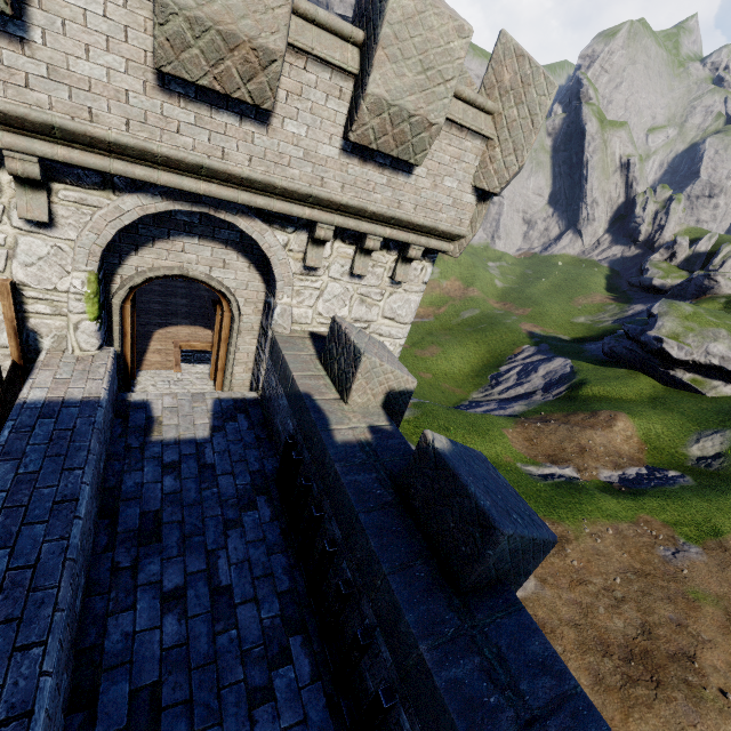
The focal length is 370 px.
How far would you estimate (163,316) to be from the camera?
10.8m

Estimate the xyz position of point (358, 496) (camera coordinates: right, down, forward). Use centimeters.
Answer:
(-9, 154, 430)

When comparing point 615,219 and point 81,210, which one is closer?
point 81,210

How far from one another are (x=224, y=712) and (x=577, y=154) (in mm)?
102576

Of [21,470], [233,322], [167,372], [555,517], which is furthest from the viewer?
[555,517]

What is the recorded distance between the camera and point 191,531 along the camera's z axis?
16.8 ft

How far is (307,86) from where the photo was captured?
5094 mm

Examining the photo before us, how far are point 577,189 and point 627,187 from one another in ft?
30.2

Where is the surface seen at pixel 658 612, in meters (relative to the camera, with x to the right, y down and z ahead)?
(13.54, 11.43, 16.89)

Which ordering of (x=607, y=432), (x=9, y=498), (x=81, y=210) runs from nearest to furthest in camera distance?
(x=9, y=498) → (x=81, y=210) → (x=607, y=432)

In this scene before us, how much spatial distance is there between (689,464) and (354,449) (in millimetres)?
33509

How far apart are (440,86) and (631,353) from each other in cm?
4434

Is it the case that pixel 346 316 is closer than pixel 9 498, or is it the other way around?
pixel 9 498

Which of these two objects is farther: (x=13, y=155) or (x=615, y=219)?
(x=615, y=219)

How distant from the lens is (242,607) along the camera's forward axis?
450 cm

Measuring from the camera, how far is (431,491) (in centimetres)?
398

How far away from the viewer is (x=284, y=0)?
4148 mm

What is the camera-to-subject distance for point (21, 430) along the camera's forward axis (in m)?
4.52

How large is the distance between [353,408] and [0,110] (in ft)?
18.0

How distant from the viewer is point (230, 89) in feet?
14.9

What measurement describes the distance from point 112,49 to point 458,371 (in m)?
47.5

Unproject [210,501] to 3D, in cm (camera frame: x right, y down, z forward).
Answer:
(-237, 209, 559)

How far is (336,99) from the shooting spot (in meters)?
5.32
